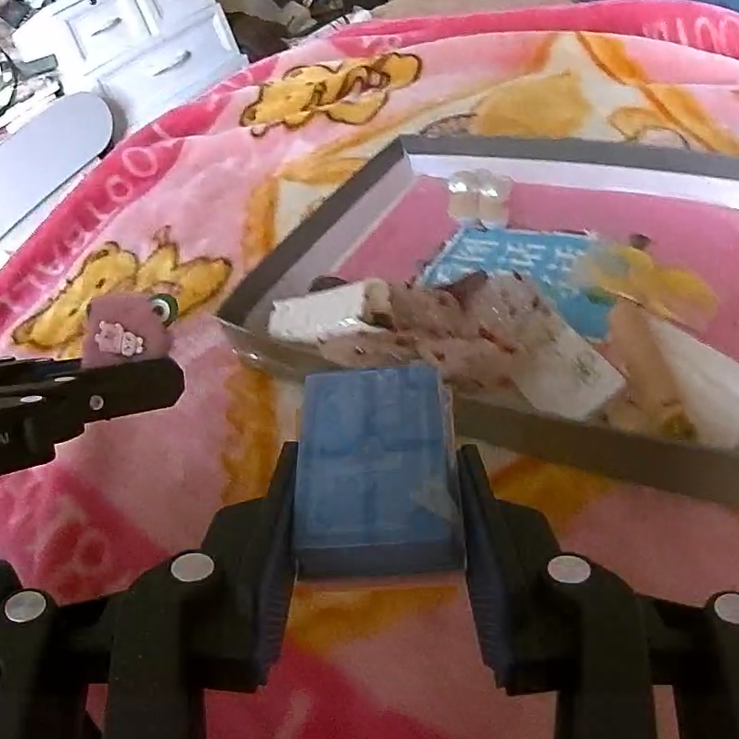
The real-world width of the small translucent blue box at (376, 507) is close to 2.9 centimetres.
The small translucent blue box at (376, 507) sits 9.6 centimetres from the camera.
